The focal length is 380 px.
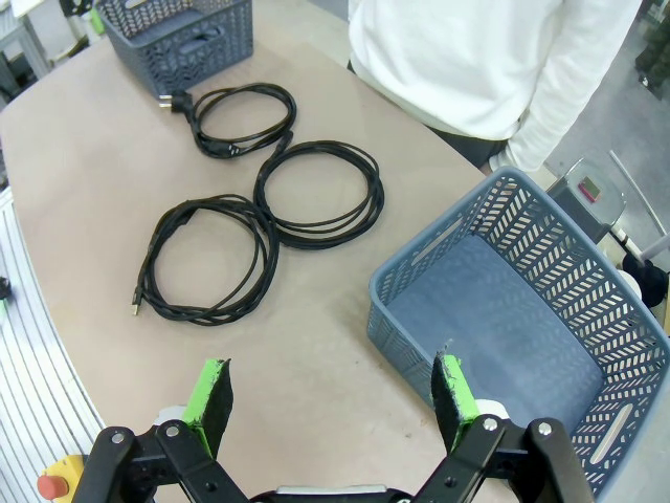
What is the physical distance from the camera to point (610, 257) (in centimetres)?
148.8

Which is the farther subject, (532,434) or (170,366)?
(170,366)

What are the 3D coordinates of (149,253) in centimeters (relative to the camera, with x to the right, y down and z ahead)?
(-22.6, -0.8, 42.6)

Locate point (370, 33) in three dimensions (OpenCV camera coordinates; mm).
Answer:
(55, -352, 514)

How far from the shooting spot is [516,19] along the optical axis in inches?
14.57

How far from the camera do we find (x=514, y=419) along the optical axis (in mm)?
373

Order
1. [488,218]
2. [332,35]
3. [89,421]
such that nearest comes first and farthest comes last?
[488,218], [89,421], [332,35]

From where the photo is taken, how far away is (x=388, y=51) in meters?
0.509

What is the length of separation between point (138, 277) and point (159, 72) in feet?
1.085

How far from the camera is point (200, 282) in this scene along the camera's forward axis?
1.413ft

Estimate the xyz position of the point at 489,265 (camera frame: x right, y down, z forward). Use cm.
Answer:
(19.6, 0.7, 45.4)

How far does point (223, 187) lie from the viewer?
489mm

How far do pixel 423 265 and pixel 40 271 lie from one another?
51.5cm

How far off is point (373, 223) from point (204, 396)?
378 mm

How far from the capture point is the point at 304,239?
447mm

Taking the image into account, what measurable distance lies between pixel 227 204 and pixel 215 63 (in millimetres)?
306

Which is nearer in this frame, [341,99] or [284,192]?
[284,192]

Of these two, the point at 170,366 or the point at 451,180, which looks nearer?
the point at 170,366

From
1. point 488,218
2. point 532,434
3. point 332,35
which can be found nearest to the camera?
point 532,434

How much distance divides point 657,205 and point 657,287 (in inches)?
26.82

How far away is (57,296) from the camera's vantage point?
409 mm

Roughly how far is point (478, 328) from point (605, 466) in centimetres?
22.1

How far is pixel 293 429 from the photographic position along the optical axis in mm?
368
